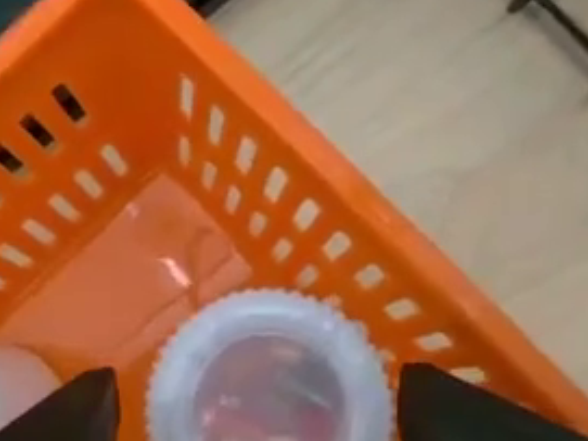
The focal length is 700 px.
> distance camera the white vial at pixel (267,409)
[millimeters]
Somewhere near 96 millimeters.
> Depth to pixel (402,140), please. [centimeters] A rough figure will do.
It's 16 centimeters away.
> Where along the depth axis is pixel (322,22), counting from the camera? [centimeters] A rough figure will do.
Approximately 16 centimeters.
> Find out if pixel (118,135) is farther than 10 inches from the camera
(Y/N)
N
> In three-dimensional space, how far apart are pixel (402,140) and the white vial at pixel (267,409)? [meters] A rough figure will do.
Around 0.08 meters.
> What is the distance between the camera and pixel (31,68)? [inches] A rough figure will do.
4 inches.
